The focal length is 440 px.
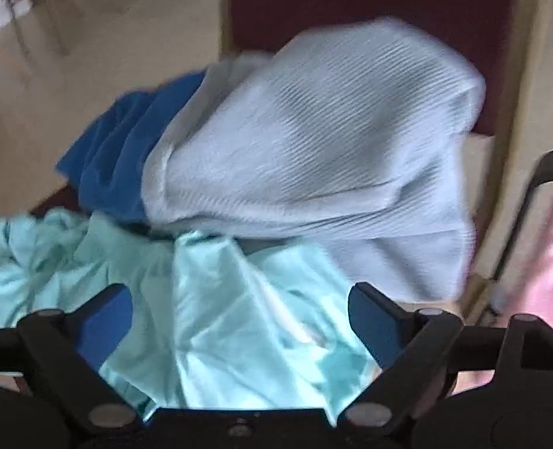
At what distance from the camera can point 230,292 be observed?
0.703ft

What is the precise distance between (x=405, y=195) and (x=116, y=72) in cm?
160.0

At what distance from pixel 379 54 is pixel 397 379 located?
193mm

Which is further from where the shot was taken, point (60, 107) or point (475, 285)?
point (60, 107)

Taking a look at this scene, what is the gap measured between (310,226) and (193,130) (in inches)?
3.62

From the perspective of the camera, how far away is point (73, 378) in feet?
0.214

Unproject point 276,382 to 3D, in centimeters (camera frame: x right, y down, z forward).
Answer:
(0.1, 7.2, 19.0)

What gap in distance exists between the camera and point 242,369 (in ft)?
0.633

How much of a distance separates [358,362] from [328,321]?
0.093 ft

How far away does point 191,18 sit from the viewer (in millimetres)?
1806

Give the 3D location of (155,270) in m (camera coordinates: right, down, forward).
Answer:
(-0.074, 0.029, 0.260)

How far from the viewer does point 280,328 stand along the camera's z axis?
0.204m

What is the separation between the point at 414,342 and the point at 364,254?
0.176 metres

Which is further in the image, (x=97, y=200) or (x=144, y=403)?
(x=97, y=200)

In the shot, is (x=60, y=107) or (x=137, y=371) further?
(x=60, y=107)

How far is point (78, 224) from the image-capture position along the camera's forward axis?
0.354 m

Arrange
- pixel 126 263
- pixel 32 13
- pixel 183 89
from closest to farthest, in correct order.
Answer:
pixel 126 263 → pixel 183 89 → pixel 32 13

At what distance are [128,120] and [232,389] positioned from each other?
29.6cm

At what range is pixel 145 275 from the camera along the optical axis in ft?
0.867

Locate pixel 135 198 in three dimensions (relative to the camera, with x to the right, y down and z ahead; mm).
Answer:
(-102, -18, 305)

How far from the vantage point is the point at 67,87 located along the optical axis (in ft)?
5.157

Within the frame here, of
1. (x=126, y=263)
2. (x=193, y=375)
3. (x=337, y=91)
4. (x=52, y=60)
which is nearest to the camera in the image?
(x=193, y=375)

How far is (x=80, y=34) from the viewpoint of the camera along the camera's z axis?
1961mm
